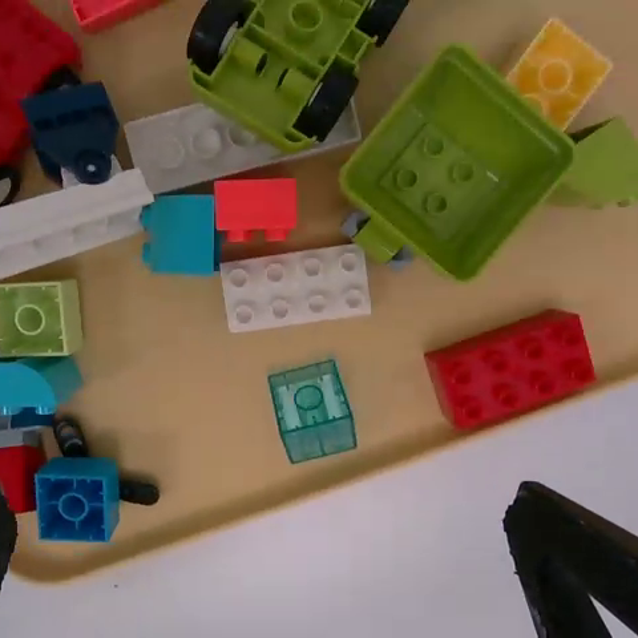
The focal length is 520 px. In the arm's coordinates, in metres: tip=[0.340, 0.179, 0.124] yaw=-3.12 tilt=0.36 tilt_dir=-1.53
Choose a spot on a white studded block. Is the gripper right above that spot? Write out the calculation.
White studded block: at (306, 286)
Where the gripper would land: (258, 366)
Error right in the image ≈ 0.022 m
Error up in the image ≈ 0.038 m
Image right, in the arm's axes = (cos(yaw), sin(yaw)) = (cos(-3.12), sin(-3.12)) = (-1.000, -0.022)
Image up, in the arm's axes = (-sin(yaw), cos(yaw)) = (0.022, -1.000)
Move = error right × image right + error up × image up = 0.022 × (-1.000, -0.022) + 0.038 × (0.022, -1.000) = (-0.021, -0.038) m
New position = tip + move = (0.340, 0.179) + (-0.021, -0.038) = (0.319, 0.141) m
Distance to move = √((-0.021)² + (-0.038)²) = 0.043 m
Lined up (within 0.02 m)? 0.043 ≥ 0.02, so no
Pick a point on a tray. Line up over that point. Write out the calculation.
Tray: at (173, 404)
Where the gripper would land: (258, 366)
Error right in the image ≈ -0.040 m
Error up in the image ≈ -0.019 m
Image right, in the arm's axes = (cos(yaw), sin(yaw)) = (cos(-3.12), sin(-3.12)) = (-1.000, -0.022)
Image up, in the arm's axes = (-sin(yaw), cos(yaw)) = (0.022, -1.000)
Move = error right × image right + error up × image up = -0.040 × (-1.000, -0.022) + (-0.019) × (0.022, -1.000) = (0.040, 0.020) m
New position = tip + move = (0.340, 0.179) + (0.040, 0.020) = (0.380, 0.199) m
Distance to move = √(0.040² + 0.020²) = 0.045 m
Lined up before the move (within 0.02 m)? 0.045 ≥ 0.02, so no
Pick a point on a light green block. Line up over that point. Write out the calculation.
Light green block: at (35, 315)
Where the gripper would land: (258, 366)
Error right in the image ≈ -0.095 m
Error up in the image ≈ 0.025 m
Image right, in the arm's axes = (cos(yaw), sin(yaw)) = (cos(-3.12), sin(-3.12)) = (-1.000, -0.022)
Image up, in the arm's axes = (-sin(yaw), cos(yaw)) = (0.022, -1.000)
Move = error right × image right + error up × image up = -0.095 × (-1.000, -0.022) + 0.025 × (0.022, -1.000) = (0.096, -0.023) m
New position = tip + move = (0.340, 0.179) + (0.096, -0.023) = (0.436, 0.156) m
Distance to move = √(0.096² + (-0.023)²) = 0.099 m
Lined up before the move (within 0.02 m)? 0.099 ≥ 0.02, so no
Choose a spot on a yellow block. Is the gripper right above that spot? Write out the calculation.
Yellow block: at (560, 69)
Where the gripper would land: (258, 366)
Error right in the image ≈ 0.120 m
Error up in the image ≈ 0.122 m
Image right, in the arm's axes = (cos(yaw), sin(yaw)) = (cos(-3.12), sin(-3.12)) = (-1.000, -0.022)
Image up, in the arm's axes = (-sin(yaw), cos(yaw)) = (0.022, -1.000)
Move = error right × image right + error up × image up = 0.120 × (-1.000, -0.022) + 0.122 × (0.022, -1.000) = (-0.117, -0.125) m
New position = tip + move = (0.340, 0.179) + (-0.117, -0.125) = (0.223, 0.054) m
Distance to move = √((-0.117)² + (-0.125)²) = 0.171 m
Lined up (within 0.02 m)? 0.171 ≥ 0.02, so no
